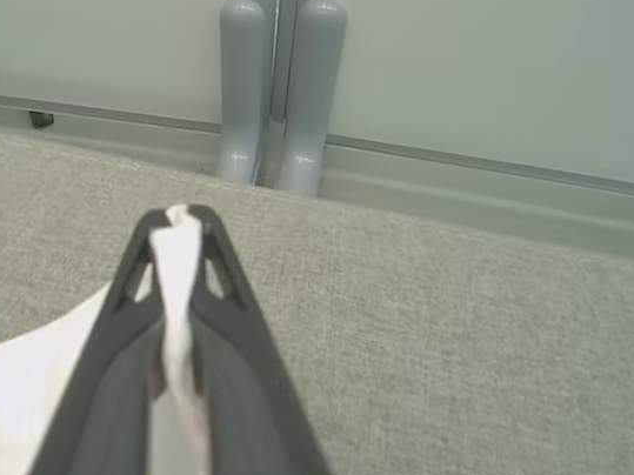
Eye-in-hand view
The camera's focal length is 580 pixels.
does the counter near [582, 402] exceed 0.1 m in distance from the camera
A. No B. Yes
B.
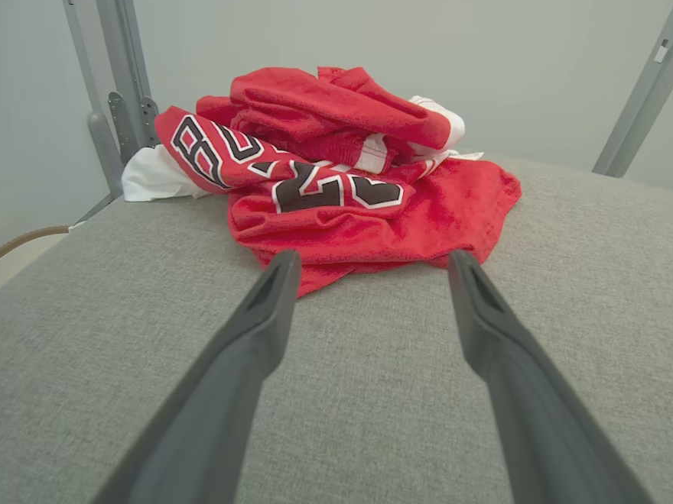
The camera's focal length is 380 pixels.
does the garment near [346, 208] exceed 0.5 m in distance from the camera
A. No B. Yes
A.
